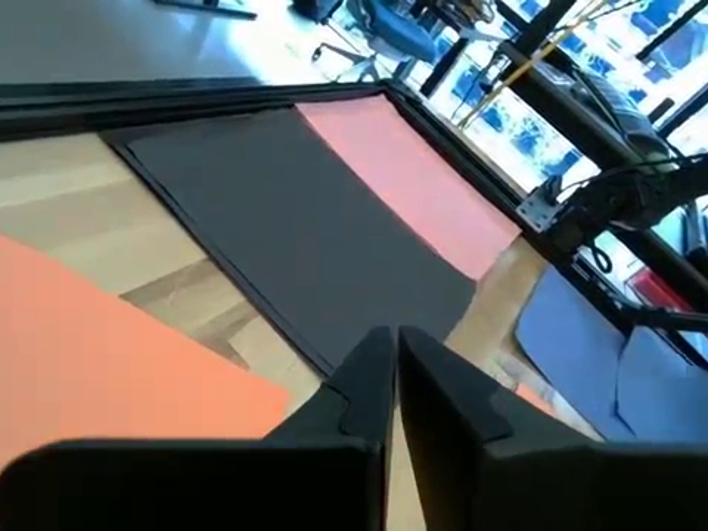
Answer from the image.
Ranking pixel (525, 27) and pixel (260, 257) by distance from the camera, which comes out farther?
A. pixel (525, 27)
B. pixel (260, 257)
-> A
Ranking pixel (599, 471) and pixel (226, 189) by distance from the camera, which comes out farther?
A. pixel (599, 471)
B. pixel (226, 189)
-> B
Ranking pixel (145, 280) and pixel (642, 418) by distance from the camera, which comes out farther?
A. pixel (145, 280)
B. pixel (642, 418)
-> B
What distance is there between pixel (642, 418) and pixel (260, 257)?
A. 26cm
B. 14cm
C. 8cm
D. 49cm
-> D
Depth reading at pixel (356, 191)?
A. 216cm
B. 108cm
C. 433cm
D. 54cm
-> D
